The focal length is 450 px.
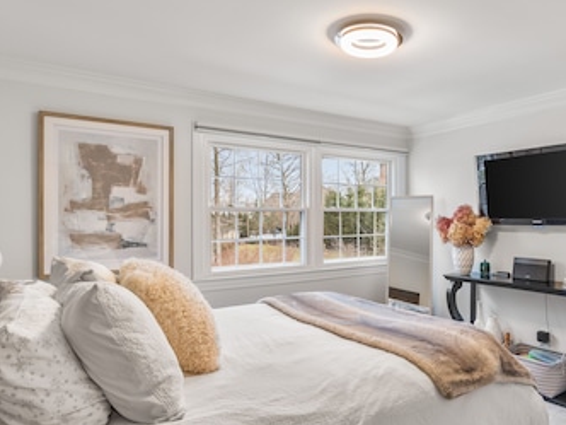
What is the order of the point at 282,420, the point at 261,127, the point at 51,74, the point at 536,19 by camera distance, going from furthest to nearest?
the point at 261,127, the point at 51,74, the point at 536,19, the point at 282,420

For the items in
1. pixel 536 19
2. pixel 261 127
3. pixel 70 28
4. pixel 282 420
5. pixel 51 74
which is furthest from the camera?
pixel 261 127

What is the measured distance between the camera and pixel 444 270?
4.51 m

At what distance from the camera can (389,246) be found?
4762mm

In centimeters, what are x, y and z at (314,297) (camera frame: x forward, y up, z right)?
(304, -58, 24)

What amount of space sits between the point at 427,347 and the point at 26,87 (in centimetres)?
310

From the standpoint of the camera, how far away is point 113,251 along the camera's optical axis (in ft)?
11.6

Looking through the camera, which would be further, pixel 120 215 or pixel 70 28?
pixel 120 215

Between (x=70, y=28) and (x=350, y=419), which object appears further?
(x=70, y=28)

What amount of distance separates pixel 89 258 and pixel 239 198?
4.30 ft

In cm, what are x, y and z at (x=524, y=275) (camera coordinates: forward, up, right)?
(348, -53, 204)

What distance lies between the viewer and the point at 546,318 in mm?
3465

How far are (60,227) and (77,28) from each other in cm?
141

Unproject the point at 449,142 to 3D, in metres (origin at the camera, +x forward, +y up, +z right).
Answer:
(4.45, 0.74, 1.77)

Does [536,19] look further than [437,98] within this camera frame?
No

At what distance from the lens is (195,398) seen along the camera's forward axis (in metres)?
1.62

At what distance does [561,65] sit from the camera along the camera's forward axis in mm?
2759

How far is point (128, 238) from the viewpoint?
3.58 metres

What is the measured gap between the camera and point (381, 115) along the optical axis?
4410mm

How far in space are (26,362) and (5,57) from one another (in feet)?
8.37

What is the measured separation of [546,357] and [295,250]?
2.39m

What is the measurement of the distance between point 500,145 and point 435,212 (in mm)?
1023

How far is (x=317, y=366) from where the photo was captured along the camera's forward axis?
1.85 metres
